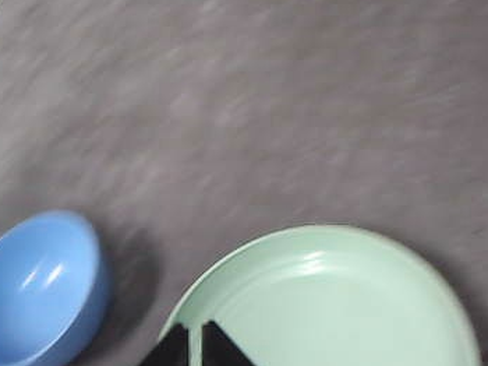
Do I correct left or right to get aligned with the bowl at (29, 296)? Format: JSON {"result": "left"}
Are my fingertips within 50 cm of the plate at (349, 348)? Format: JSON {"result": true}
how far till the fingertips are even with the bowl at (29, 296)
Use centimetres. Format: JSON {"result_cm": 35.6}
